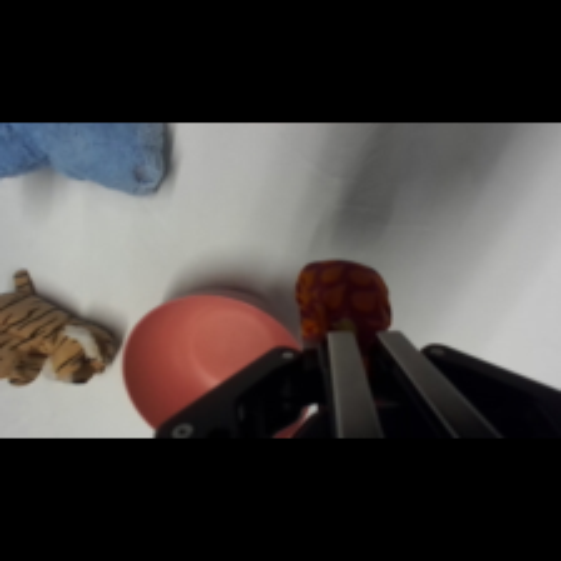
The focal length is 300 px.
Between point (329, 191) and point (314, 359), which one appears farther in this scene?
point (329, 191)

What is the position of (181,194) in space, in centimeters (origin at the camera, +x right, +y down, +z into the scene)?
(-9.1, -8.3, 27.7)

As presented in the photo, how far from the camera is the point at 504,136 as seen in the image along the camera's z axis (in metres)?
0.239

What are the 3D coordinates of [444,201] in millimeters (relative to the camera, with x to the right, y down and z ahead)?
(139, -71, 258)

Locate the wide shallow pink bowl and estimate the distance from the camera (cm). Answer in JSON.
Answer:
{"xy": [201, 356], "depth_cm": 32.2}

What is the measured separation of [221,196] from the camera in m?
0.274

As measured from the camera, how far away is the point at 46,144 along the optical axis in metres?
0.225

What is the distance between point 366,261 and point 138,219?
0.218 m

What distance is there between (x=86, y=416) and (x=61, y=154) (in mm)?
307

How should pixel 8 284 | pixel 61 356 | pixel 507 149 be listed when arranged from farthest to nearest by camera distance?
1. pixel 8 284
2. pixel 61 356
3. pixel 507 149

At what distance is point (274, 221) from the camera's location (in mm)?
277

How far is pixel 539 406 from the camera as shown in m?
0.083

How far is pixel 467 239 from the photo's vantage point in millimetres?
266

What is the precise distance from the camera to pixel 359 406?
0.255 ft

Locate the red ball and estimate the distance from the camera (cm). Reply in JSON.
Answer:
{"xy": [341, 299], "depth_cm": 13.2}

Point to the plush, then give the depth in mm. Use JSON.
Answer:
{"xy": [51, 334], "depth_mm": 292}

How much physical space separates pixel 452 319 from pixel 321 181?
179 millimetres

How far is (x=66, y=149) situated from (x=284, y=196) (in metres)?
0.169

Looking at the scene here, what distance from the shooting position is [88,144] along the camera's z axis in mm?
221
